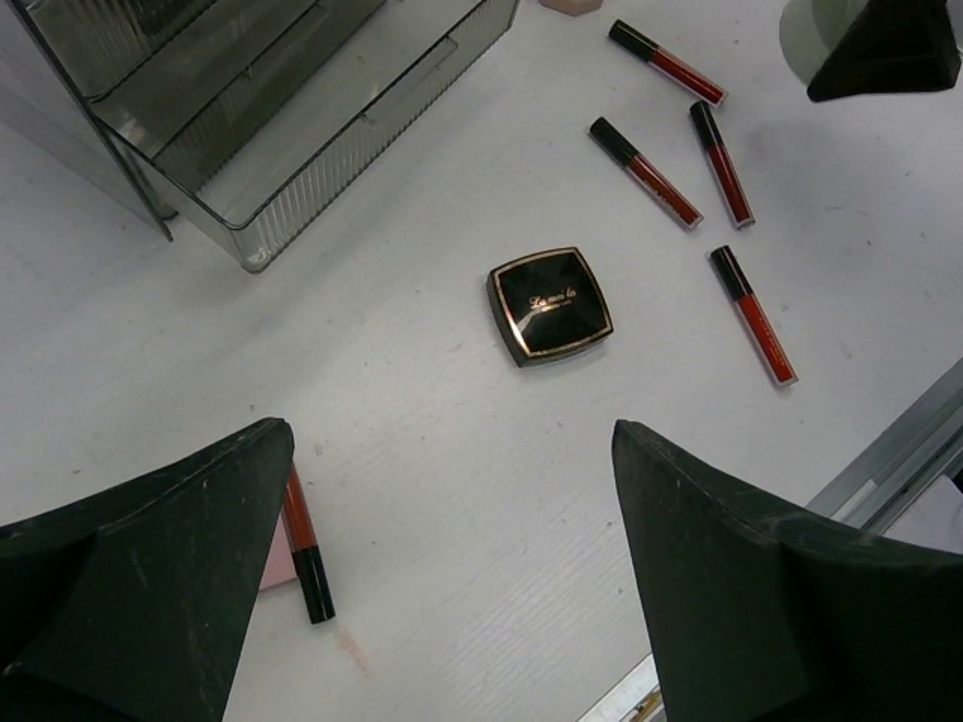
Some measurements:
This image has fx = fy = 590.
If a sideways scanning beam hits the black square compact after the red-and-black tube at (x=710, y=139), is it travelling toward the right or left?
Answer:
left
Assuming the lens faces south, is the red-and-black tube east or west of the black square compact?
Answer:
west
Starting a slow upward pan at the bottom of the picture, which would a viewer see before the other: the red-and-black tube or the black square compact?
Answer:
the black square compact
